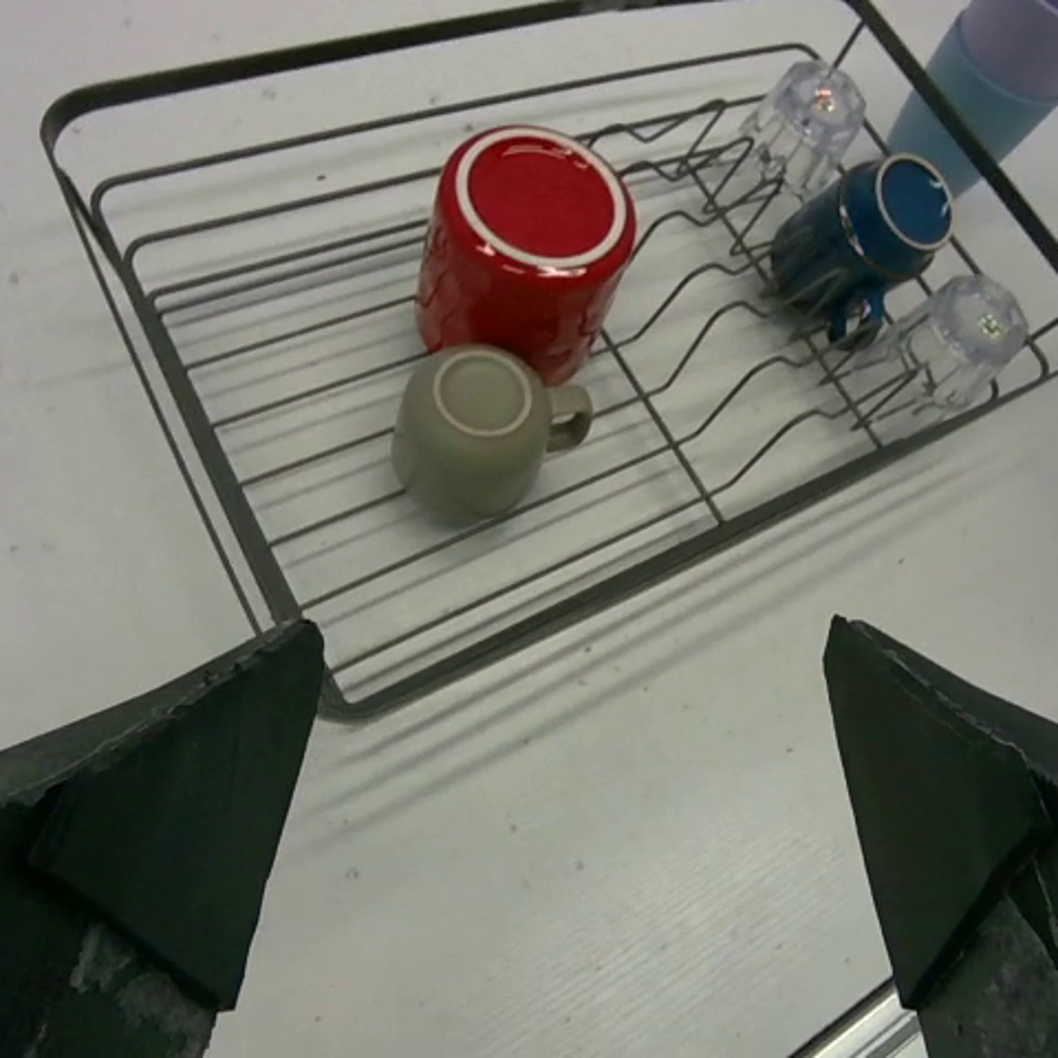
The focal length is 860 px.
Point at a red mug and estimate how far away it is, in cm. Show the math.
Pixel: (530, 232)
Edges: (498, 346), (559, 136)
Size in the image = √((559 − 498)² + (346 − 136)²) = 219 px
Actual size ≈ 9.1 cm
Distance = focal length × actual size / size in the image = 860 × 9.1 / 219 = 35.7 cm
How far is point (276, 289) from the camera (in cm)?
42.3
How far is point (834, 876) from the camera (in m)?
0.39
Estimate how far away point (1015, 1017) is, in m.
0.09
